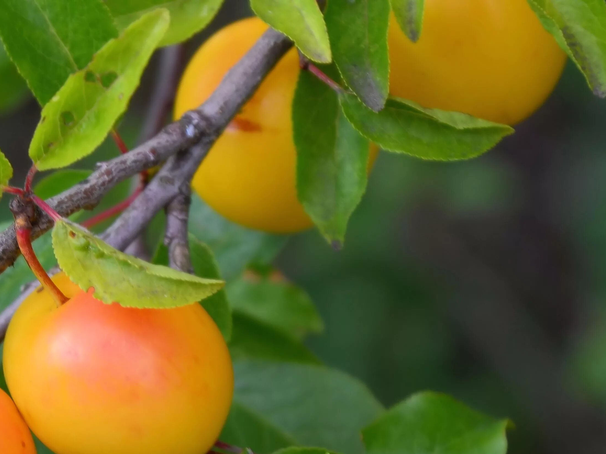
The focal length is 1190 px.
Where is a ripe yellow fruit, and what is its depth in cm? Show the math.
Pixel: (119, 382)
Opposite edges: (6, 345), (226, 415)
Size in pixels = √((226 − 6)² + (415 − 345)²) = 231 px
Real size ≈ 3.3 cm
Distance from the camera = focal length × real size ÷ size in pixels = 1190 × 3.3 ÷ 231 = 17.0 cm
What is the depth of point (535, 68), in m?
0.21
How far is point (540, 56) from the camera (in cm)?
20.5
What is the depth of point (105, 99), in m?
0.17
